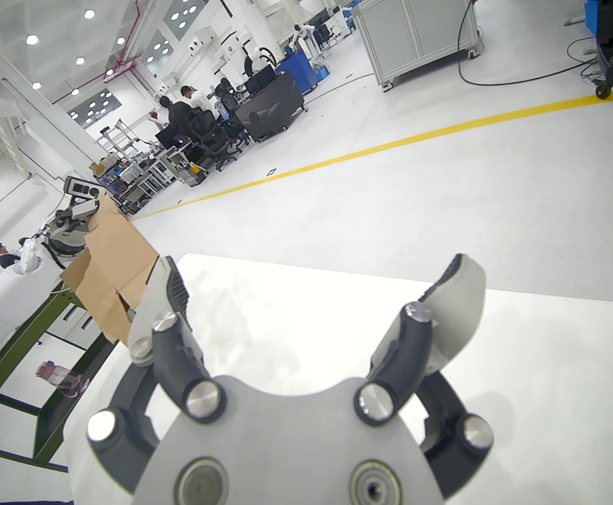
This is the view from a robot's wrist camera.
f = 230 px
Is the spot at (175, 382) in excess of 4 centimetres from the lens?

yep

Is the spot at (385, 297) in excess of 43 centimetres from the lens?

nope

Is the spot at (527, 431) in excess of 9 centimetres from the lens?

yep

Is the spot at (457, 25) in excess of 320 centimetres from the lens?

nope

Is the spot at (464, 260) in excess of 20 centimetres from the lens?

nope

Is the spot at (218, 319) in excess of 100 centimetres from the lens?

nope

